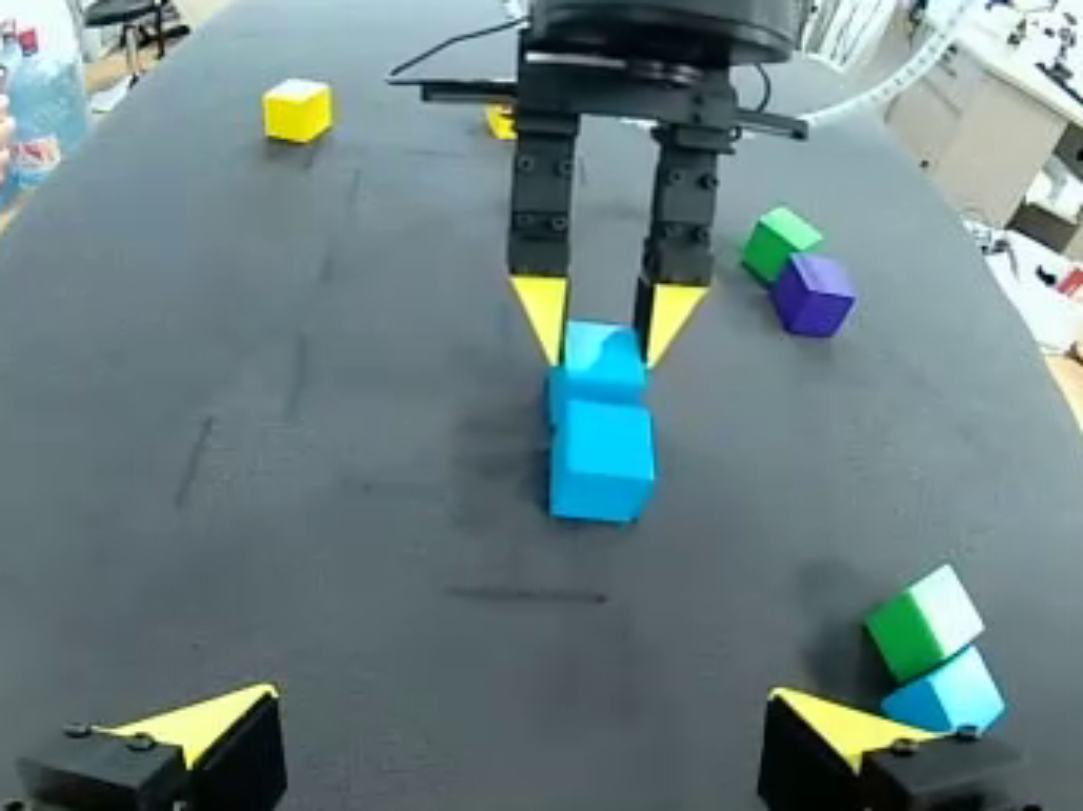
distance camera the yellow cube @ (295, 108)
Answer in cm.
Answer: Maybe 34.3cm.
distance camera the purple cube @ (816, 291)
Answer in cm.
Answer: Maybe 29.4cm.
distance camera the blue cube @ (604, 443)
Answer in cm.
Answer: Maybe 22.4cm.
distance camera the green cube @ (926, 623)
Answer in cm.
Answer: Maybe 20.1cm.
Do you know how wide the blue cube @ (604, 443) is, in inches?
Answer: About 1.4in across.
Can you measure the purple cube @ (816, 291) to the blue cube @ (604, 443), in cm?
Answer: The distance is about 15.5cm.
